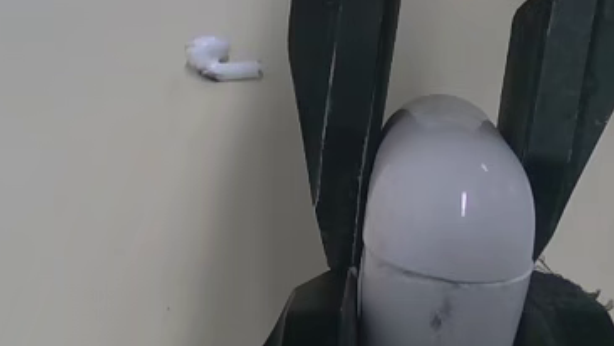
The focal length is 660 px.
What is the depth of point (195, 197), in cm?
21.9
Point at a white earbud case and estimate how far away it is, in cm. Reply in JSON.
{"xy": [443, 283], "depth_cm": 7.2}
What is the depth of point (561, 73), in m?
0.087
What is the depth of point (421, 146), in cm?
7.9
